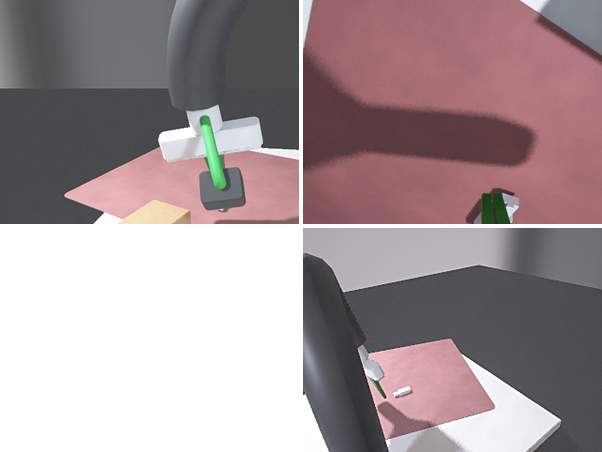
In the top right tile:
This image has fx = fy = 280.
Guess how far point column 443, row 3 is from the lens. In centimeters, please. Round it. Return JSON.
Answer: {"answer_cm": 11}
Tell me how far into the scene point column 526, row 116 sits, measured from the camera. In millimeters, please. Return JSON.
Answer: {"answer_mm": 141}
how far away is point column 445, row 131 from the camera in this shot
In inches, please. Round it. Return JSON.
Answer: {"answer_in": 6}
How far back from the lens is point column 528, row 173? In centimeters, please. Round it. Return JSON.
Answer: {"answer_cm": 17}
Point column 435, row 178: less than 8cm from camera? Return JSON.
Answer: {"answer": false}
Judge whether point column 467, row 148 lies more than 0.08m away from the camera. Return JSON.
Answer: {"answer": true}
